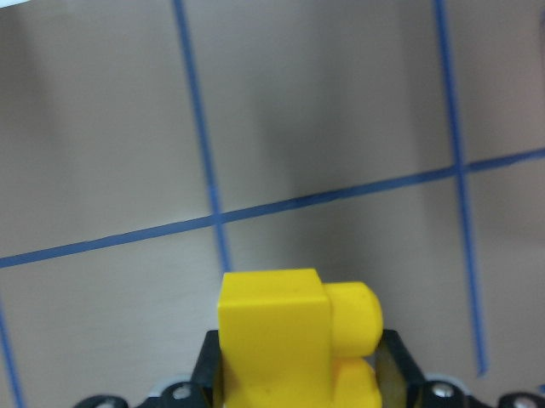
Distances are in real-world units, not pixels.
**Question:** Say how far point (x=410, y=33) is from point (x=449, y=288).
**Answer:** about 26.6 centimetres

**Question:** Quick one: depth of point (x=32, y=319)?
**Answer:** about 39.6 centimetres

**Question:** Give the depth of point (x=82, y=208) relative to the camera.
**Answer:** about 39.4 centimetres

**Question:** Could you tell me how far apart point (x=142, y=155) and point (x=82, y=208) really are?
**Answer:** about 8.1 centimetres

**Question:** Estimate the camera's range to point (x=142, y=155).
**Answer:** about 39.4 centimetres

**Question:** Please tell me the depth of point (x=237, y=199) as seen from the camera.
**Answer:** about 40.1 centimetres

